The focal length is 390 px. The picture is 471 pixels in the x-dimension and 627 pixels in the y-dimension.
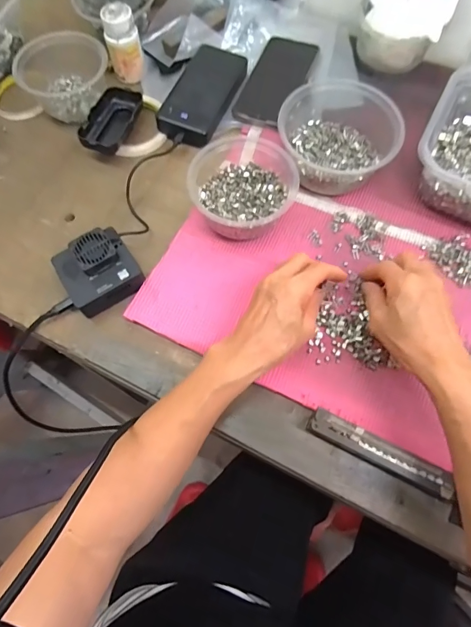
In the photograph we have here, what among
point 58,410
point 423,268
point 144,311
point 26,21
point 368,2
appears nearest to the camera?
point 423,268

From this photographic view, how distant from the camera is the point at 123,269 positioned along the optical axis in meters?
0.41

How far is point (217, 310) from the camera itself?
1.369 feet

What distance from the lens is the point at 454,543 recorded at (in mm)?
336

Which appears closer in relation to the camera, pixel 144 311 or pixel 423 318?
pixel 423 318

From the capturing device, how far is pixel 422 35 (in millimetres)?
472

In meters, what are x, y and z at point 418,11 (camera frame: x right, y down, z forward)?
(0.229, -0.378, 0.486)

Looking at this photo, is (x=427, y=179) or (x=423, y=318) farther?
(x=427, y=179)

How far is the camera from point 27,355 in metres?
0.91

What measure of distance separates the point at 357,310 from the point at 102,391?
865 millimetres

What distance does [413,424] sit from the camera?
368mm

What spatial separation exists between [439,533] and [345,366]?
0.538ft

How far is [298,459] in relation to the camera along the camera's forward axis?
377 mm

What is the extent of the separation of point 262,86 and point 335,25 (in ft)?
0.51

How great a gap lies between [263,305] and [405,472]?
19.4 cm

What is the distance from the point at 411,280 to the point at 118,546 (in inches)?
13.41

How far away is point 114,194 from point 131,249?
0.08 meters

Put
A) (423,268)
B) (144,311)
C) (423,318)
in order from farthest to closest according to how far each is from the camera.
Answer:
(144,311)
(423,268)
(423,318)

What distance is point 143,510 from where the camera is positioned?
0.34 metres

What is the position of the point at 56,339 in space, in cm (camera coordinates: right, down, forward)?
(-19.4, 2.8, 41.7)

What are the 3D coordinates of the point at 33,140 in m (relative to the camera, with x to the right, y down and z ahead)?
(-0.268, -0.229, 0.508)

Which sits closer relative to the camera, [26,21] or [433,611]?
[433,611]

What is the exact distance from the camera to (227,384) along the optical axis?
0.33 meters
